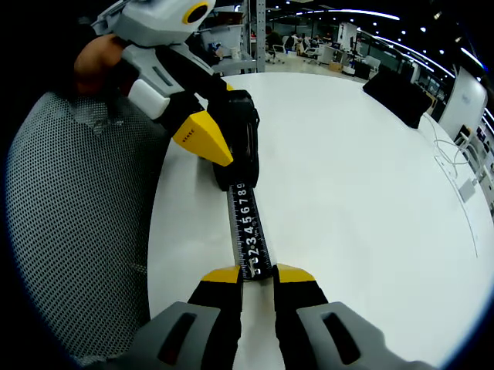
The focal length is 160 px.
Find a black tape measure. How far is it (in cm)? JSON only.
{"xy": [255, 261], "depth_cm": 11.5}
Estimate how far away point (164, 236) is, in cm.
14.3
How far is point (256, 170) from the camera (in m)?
0.157
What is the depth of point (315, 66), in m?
2.842
